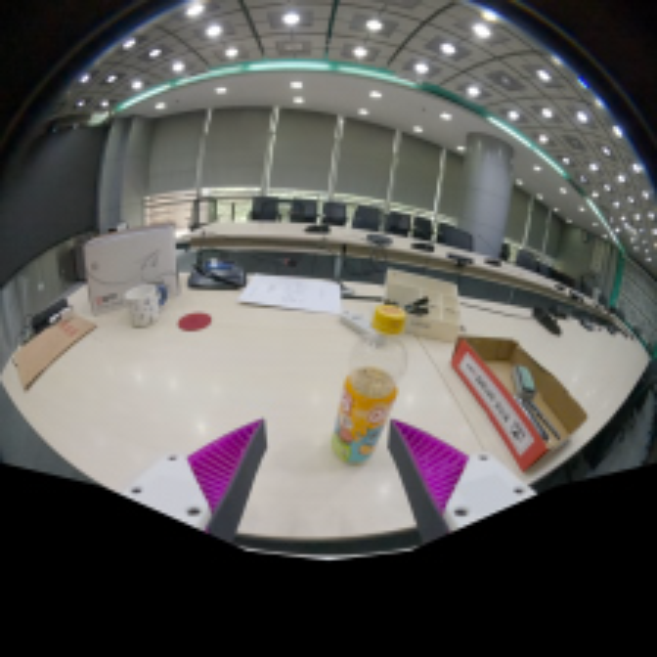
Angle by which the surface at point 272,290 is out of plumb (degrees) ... 87
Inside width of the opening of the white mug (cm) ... 8.6
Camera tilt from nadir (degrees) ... 61
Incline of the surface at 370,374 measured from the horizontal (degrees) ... 85
